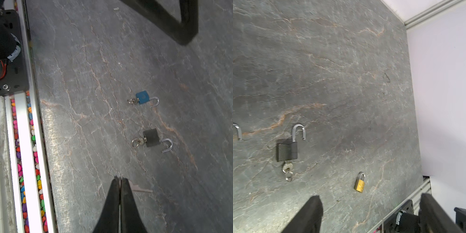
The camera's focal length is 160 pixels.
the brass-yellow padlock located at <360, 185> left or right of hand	left
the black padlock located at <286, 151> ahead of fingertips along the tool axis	15.3 centimetres
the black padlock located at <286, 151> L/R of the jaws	left
